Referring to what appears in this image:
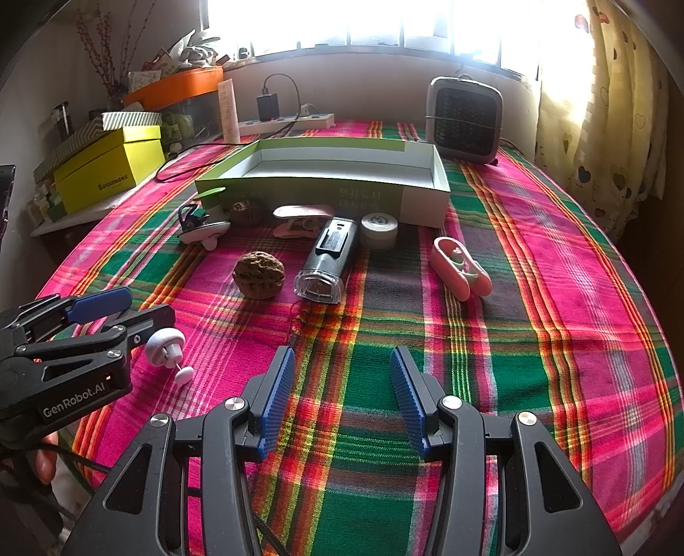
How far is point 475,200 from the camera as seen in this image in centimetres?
24.7

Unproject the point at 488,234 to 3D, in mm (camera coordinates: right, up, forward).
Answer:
(132, 47, 203)

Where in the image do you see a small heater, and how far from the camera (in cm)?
(464, 117), 29.3 cm

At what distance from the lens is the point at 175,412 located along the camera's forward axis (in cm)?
10.5

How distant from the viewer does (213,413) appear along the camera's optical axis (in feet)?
0.227

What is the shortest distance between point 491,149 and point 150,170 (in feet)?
2.115

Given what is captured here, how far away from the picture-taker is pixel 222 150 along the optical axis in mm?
439

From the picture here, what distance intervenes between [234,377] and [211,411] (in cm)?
5.4

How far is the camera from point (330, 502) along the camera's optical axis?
80 millimetres

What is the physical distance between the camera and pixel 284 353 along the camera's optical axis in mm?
110

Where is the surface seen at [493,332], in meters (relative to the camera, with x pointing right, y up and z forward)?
(0.090, -0.027, 0.134)

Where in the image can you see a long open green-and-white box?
(334, 171)

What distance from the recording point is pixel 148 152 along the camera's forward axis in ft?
1.307

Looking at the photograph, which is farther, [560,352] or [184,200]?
[184,200]

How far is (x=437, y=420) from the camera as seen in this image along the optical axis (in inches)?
2.77

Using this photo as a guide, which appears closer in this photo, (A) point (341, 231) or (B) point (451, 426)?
(B) point (451, 426)

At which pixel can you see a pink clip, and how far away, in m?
[299, 220], 0.192 m

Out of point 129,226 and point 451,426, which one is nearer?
point 451,426

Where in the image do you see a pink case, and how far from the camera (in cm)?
[460,267], 15.5 cm

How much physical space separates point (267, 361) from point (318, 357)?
0.087 ft

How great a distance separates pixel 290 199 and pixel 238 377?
156mm

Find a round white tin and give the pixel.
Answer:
[378, 229]

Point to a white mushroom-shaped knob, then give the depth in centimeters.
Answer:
[165, 349], 11.3 centimeters
